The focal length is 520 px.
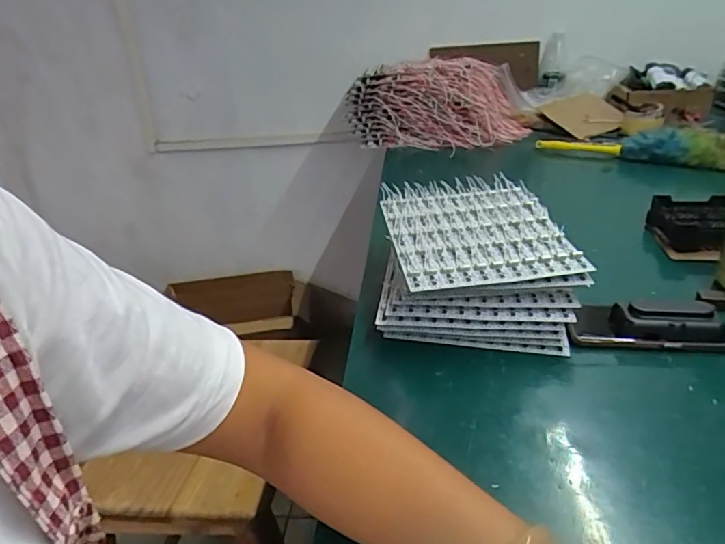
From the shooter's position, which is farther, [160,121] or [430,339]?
[160,121]

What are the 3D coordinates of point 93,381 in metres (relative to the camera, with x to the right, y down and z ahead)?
(-0.126, 0.051, 0.252)

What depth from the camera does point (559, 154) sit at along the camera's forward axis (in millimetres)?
1141

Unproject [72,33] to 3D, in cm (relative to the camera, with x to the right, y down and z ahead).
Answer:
(-75.9, -62.7, 140.9)

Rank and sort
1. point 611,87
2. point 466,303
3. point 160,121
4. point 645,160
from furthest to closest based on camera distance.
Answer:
point 160,121, point 611,87, point 645,160, point 466,303

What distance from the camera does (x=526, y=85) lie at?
4.496ft

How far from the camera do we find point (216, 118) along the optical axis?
1565mm

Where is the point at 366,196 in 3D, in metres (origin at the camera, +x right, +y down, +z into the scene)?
(0.016, -0.242, 1.658)

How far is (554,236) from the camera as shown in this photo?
23.32 inches

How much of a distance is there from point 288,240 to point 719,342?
1.393 meters

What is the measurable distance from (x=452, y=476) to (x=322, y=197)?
4.809ft

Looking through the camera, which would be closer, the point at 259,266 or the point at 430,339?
the point at 430,339

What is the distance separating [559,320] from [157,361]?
0.399 metres

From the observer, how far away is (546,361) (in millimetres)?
523

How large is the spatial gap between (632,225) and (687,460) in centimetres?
82.7

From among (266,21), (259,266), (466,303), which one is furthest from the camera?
(259,266)

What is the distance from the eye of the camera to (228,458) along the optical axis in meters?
0.348

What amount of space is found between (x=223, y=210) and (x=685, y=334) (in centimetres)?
145.7

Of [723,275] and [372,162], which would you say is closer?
[723,275]

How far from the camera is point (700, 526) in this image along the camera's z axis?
34.9 centimetres

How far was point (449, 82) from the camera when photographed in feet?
3.953

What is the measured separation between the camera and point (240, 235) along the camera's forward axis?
1.741 meters

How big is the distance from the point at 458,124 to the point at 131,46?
918mm
